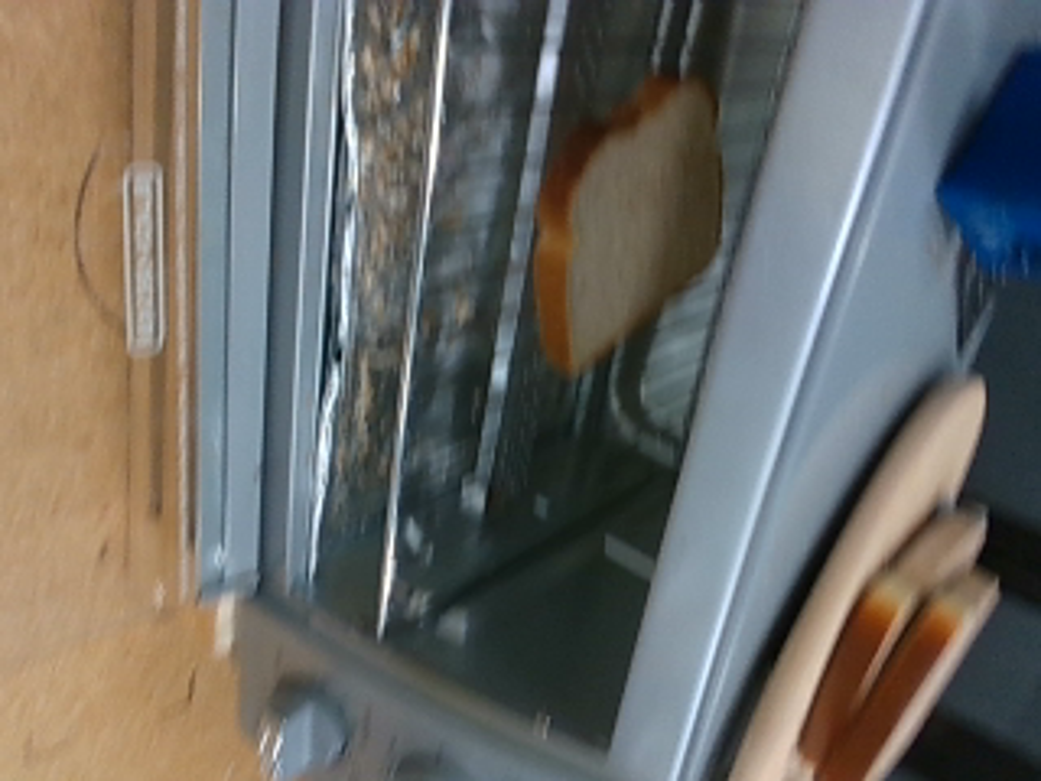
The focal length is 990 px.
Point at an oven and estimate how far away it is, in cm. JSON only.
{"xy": [496, 567], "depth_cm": 41.9}
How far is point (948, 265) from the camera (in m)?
0.310
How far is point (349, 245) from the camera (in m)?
0.327
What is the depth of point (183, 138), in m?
0.296
